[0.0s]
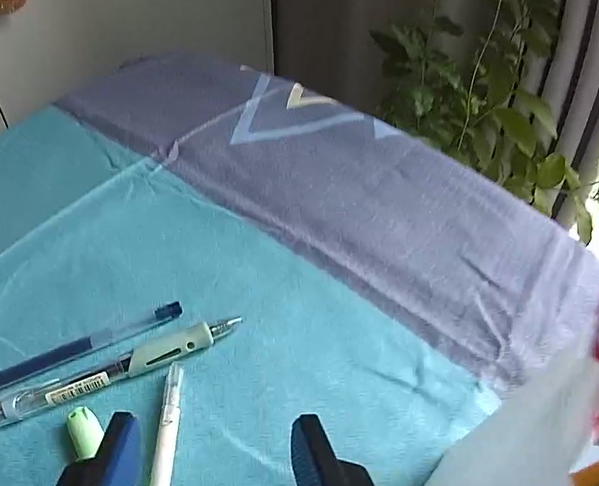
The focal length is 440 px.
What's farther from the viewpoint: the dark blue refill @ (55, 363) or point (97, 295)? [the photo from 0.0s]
point (97, 295)
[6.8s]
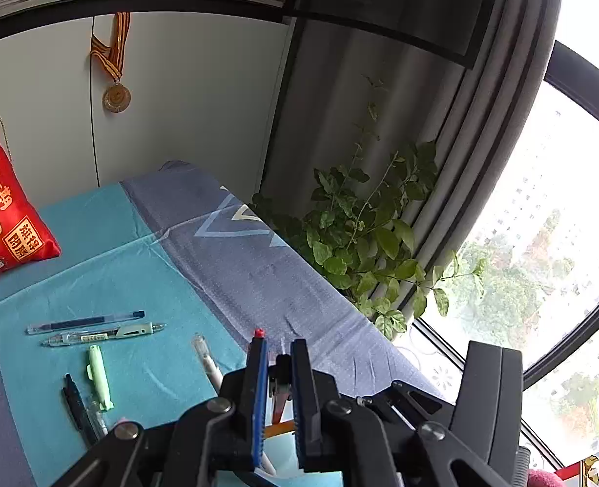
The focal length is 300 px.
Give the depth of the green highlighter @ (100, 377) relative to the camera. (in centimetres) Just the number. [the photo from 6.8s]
20.4
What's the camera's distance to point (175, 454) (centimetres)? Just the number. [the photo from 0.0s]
15.3
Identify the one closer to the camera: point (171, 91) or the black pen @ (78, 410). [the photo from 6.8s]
black pen @ (78, 410)
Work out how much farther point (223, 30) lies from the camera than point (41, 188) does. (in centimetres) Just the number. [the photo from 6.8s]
10.1
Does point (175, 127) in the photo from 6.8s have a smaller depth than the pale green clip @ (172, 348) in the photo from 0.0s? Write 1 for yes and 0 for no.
0
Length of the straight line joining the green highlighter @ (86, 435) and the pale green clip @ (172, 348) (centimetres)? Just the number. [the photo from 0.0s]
5.2
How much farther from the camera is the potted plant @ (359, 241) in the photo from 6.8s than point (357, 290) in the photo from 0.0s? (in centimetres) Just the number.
47.9
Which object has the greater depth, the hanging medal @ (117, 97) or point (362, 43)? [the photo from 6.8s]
point (362, 43)
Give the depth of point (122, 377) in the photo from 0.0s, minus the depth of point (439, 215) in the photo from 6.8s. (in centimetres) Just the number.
-52.9
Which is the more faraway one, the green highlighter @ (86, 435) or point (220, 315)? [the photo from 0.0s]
point (220, 315)
